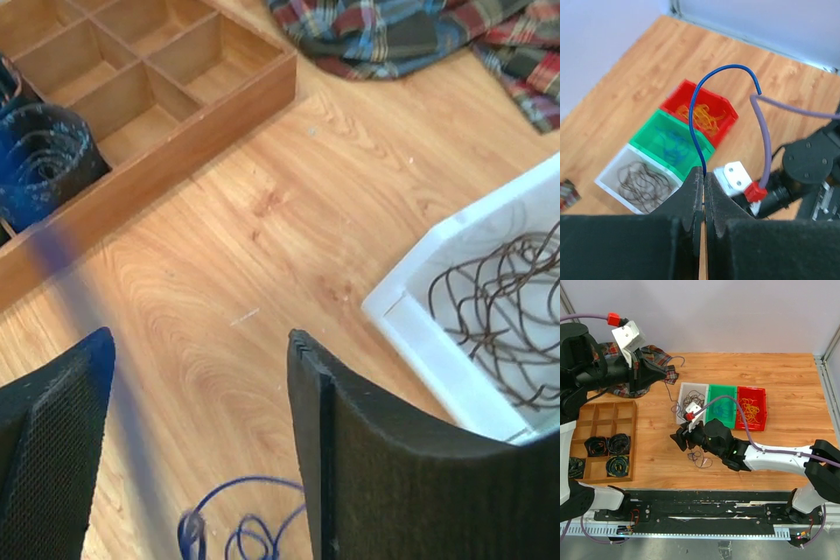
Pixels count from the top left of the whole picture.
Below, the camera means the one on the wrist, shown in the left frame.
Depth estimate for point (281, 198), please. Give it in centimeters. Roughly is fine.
It's 39 cm away.
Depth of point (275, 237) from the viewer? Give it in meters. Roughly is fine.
The depth is 0.37 m.
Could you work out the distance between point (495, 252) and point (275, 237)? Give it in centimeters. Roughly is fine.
I'd say 15 cm.
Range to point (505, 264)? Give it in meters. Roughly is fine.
Roughly 0.35 m.
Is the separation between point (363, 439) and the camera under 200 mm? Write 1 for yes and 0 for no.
1
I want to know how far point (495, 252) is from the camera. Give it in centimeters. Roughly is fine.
Looks like 36 cm.
